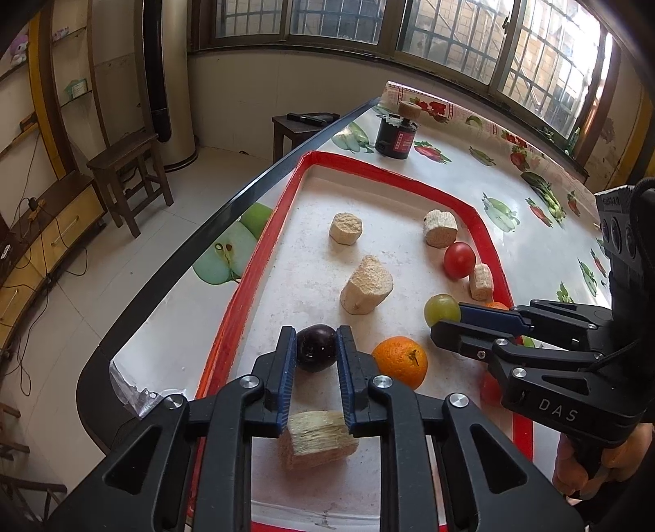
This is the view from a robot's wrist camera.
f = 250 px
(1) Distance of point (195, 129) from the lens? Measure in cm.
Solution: About 170.6 cm
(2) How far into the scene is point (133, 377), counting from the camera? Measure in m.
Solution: About 0.107 m
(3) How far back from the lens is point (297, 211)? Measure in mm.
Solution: About 221 mm
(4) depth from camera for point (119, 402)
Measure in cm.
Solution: About 11.3 cm
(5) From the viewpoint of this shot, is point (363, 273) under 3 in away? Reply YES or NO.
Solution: NO
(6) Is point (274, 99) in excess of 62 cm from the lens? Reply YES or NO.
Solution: YES
